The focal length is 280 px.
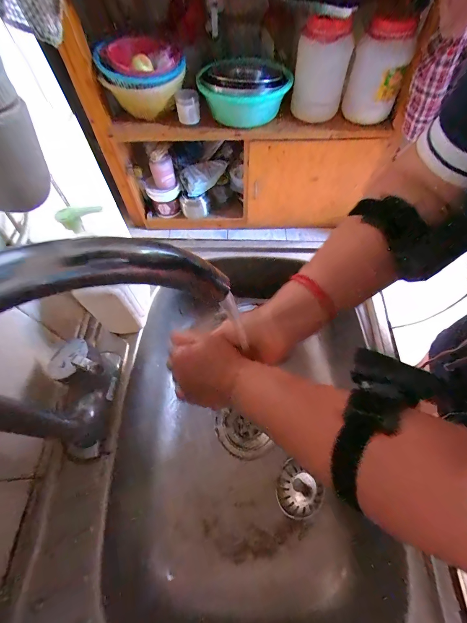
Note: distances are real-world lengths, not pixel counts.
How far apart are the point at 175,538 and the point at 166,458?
0.101 m

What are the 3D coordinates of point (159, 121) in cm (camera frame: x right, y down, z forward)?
(-25.6, -66.1, 98.2)

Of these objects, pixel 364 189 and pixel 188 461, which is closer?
pixel 188 461

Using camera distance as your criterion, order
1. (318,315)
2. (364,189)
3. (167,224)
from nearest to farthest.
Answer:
(318,315), (364,189), (167,224)

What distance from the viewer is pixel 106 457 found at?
0.326m

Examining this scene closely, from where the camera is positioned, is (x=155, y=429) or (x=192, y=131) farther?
(x=192, y=131)

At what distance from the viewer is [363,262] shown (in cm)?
29.8

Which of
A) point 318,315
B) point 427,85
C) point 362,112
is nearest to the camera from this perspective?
point 318,315

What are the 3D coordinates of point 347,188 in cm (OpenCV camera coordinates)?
(47.2, -51.0, 116.6)

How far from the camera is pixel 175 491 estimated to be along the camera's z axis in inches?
16.70

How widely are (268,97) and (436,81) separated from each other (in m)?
0.488

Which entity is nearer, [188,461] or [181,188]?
[188,461]

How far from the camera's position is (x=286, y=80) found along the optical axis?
101.9 centimetres

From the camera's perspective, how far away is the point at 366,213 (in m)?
0.289

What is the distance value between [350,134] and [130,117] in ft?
2.586

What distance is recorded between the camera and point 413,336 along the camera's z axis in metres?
0.624

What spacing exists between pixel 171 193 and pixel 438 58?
0.973 meters

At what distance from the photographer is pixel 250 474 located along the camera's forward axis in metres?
0.445

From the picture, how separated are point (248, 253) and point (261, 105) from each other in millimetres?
798

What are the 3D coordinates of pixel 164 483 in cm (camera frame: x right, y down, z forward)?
(-10.3, 26.0, 42.6)

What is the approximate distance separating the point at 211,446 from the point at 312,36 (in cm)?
110.4

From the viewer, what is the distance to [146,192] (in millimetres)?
1200

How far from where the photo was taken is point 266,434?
470 mm
